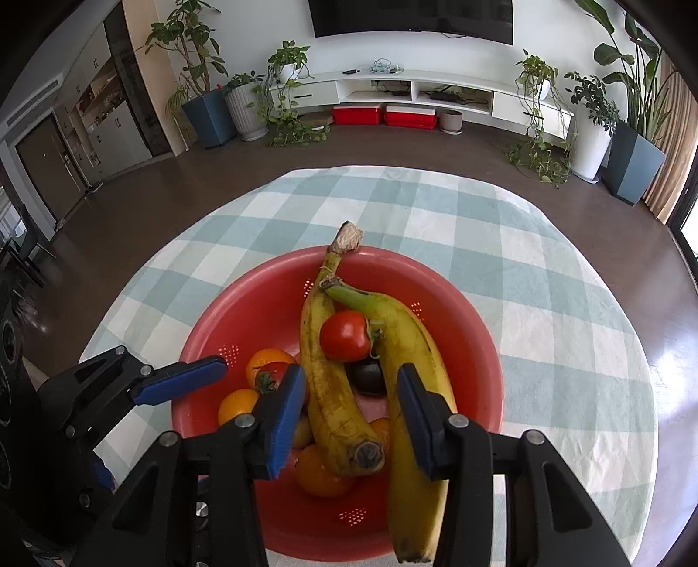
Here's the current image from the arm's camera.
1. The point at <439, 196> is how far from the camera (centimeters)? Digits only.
29.9
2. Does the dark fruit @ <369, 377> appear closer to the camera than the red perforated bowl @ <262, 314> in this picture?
Yep.
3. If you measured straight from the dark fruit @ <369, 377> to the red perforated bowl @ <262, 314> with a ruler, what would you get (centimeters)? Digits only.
9.0
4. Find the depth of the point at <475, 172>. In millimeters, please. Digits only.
1183
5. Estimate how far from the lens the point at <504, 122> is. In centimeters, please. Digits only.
136.1
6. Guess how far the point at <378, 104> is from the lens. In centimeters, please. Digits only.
150.6
